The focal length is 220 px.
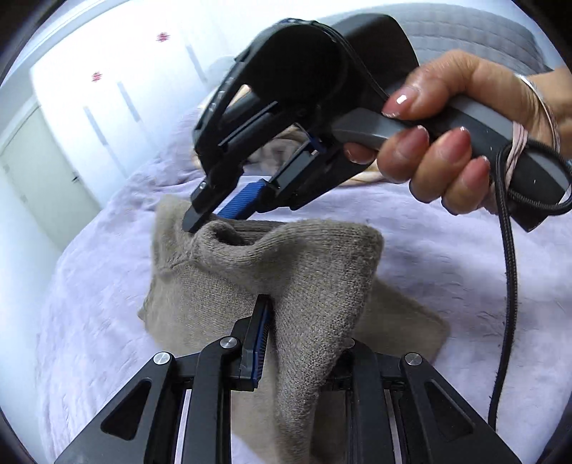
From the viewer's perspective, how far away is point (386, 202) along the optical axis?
326mm

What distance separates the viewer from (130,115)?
1336 mm

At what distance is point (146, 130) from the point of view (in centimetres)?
150.0

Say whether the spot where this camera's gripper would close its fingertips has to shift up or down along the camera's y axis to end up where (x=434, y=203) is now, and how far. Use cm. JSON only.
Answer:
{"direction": "up", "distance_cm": 10.0}

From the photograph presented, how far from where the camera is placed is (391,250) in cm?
26.9

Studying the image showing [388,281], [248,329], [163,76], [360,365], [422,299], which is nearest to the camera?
[360,365]

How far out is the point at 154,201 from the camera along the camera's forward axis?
2.033 ft

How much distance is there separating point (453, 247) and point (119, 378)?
0.551m

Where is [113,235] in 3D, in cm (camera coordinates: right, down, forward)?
(-59.0, -3.0, 58.2)

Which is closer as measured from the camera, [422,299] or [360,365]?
[360,365]

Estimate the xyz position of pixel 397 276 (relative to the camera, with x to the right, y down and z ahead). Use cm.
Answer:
(13.3, 3.9, 24.1)

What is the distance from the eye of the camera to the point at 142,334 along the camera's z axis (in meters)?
0.294

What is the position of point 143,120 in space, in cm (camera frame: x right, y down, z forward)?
(-128.4, -110.6, 144.6)

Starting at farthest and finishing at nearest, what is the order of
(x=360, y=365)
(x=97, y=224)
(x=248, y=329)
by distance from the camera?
(x=97, y=224), (x=248, y=329), (x=360, y=365)

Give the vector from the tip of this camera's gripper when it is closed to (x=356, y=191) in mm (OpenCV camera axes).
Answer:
(116, -121, 216)

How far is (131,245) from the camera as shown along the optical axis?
51.0cm

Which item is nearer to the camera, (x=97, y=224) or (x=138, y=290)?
(x=138, y=290)

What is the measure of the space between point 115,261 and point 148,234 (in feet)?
0.434

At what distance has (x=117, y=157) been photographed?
144.7cm

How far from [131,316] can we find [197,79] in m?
2.111

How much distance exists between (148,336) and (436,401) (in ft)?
1.246

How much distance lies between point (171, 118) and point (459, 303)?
7.366 ft

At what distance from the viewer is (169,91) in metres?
1.440

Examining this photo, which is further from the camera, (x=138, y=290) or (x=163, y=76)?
(x=163, y=76)

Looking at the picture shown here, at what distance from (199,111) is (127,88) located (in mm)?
1477

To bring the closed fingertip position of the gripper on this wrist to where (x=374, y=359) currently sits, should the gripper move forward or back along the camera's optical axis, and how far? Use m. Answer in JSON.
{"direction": "back", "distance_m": 0.064}

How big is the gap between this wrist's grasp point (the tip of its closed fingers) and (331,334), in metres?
0.059
